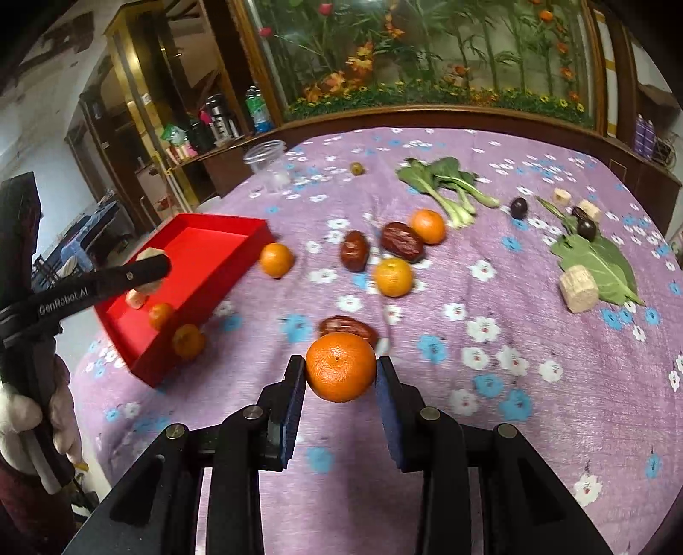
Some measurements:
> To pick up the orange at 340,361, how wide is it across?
1.2 inches
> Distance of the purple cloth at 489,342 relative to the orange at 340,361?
4.9 inches
